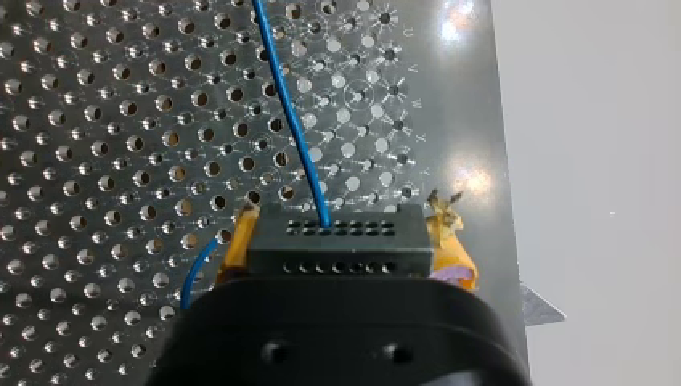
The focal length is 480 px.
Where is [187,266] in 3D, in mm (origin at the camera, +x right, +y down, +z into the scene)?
(-96, 37, 299)

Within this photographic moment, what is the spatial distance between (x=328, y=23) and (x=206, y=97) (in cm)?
8.4

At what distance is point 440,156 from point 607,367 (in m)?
0.189

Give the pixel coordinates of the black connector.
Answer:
(338, 240)

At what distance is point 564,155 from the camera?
0.317 m

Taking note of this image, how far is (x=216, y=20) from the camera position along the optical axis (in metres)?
0.281

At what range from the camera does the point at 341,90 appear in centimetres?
29.2

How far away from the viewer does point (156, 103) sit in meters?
0.283

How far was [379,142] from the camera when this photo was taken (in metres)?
0.298

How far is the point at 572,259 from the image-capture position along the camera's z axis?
0.324m

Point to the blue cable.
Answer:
[293, 121]

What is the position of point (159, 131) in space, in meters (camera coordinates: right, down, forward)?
(-0.108, -0.044, 0.286)

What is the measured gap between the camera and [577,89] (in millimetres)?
313

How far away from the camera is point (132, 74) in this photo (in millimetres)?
280

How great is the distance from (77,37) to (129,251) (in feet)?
0.414
